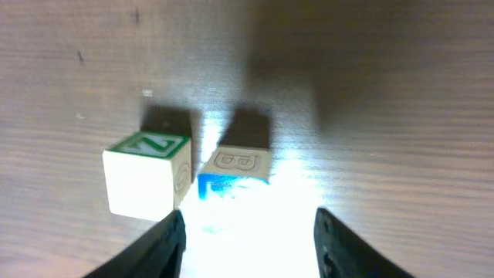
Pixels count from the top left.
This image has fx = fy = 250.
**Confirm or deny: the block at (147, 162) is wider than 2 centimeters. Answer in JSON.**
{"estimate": true}

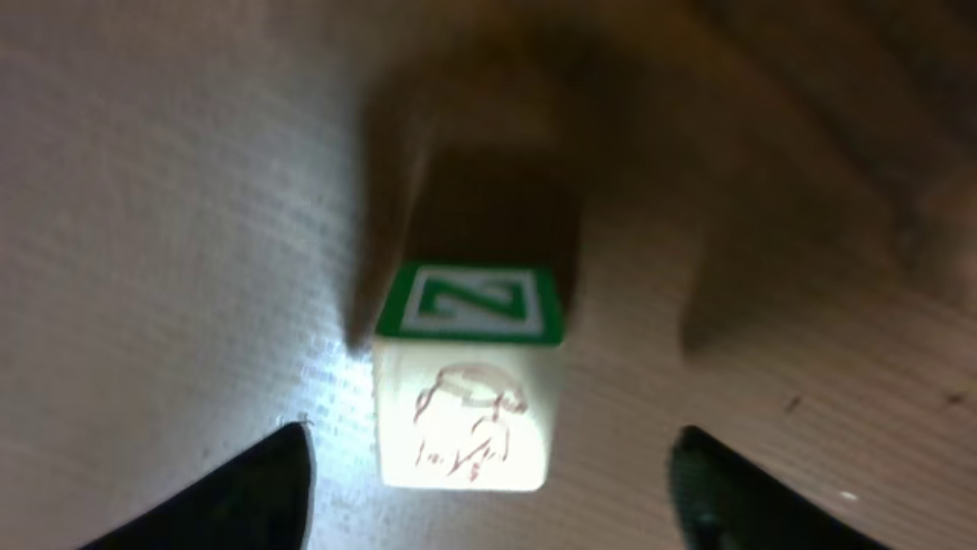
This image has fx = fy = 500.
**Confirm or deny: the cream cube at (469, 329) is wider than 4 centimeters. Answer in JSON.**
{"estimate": false}

